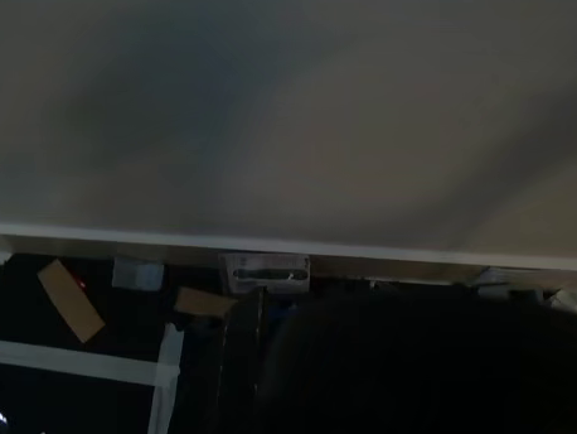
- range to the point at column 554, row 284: 65.8 centimetres
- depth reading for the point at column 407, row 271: 67.6 centimetres
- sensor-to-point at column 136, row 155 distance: 47.1 centimetres
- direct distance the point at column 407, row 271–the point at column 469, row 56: 39.6 centimetres
